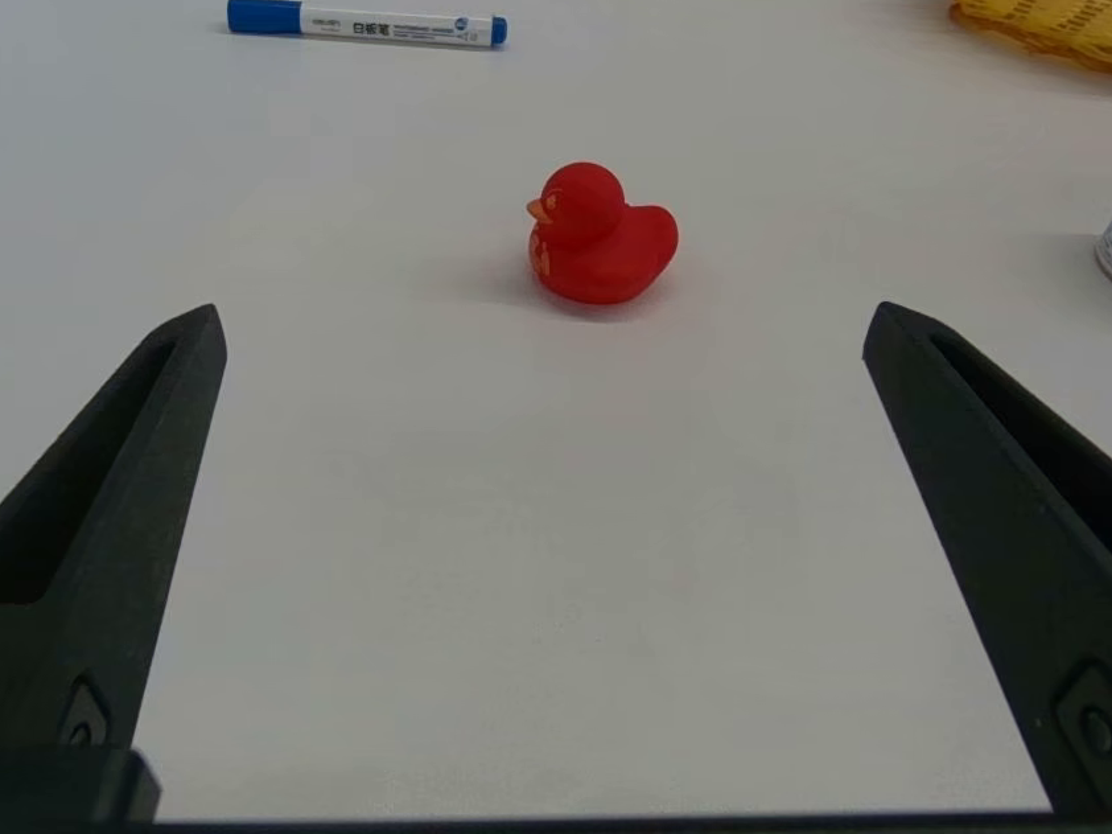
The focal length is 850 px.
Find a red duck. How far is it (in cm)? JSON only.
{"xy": [600, 247], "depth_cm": 27.7}
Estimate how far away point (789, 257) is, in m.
0.32
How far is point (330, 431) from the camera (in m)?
0.24
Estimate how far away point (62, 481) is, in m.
0.09
